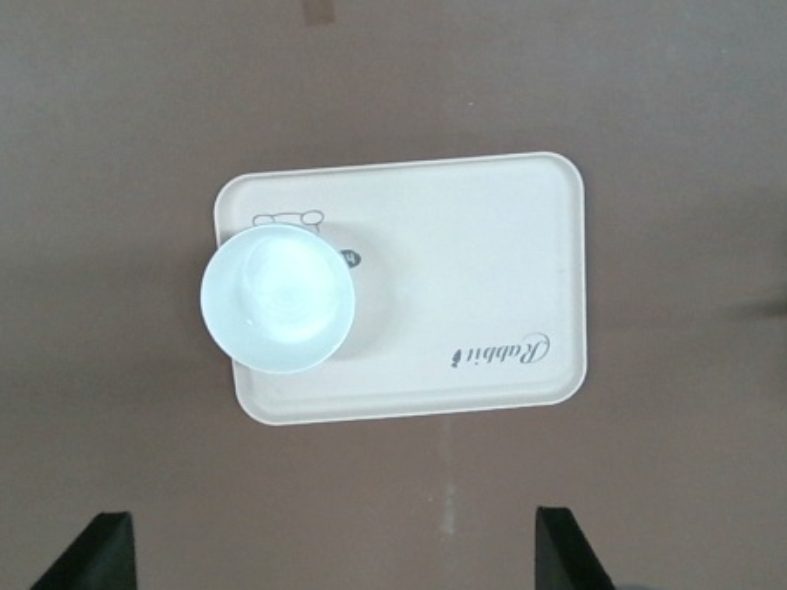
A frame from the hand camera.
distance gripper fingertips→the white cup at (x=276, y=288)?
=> 41.1 cm
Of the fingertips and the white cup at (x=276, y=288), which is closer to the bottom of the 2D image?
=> the fingertips
